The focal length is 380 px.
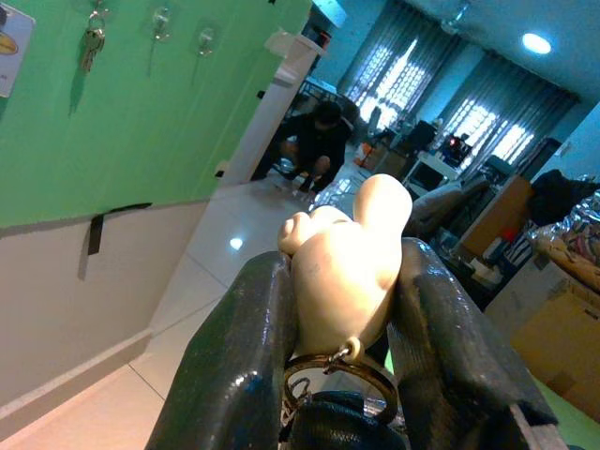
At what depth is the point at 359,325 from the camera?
0.08 m

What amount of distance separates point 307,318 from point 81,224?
60.5 centimetres

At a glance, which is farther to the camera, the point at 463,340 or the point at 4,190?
the point at 4,190

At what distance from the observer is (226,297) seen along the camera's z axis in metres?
0.07

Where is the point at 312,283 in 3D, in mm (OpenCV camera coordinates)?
(2, 12, 81)

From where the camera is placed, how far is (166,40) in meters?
0.49

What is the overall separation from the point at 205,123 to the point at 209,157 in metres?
0.10

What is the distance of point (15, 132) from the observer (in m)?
0.41

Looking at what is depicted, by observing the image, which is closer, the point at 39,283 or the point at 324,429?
the point at 324,429

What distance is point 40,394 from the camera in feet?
2.50

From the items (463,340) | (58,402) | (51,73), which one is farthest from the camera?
(58,402)

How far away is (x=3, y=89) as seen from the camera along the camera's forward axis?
0.36 metres

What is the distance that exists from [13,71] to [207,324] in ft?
1.37

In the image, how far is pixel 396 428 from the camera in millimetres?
78

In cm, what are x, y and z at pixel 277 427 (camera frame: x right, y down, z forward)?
(-0.5, 3.5, 6.6)

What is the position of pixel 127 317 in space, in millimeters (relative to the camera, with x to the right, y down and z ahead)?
(-408, 210, 875)

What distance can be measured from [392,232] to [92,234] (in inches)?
24.59

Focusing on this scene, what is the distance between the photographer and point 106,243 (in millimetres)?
661

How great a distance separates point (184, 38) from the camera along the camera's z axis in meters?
0.52

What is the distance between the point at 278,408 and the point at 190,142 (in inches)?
26.31

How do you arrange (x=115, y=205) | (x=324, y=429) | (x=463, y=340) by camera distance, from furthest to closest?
1. (x=115, y=205)
2. (x=324, y=429)
3. (x=463, y=340)

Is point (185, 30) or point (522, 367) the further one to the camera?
point (185, 30)
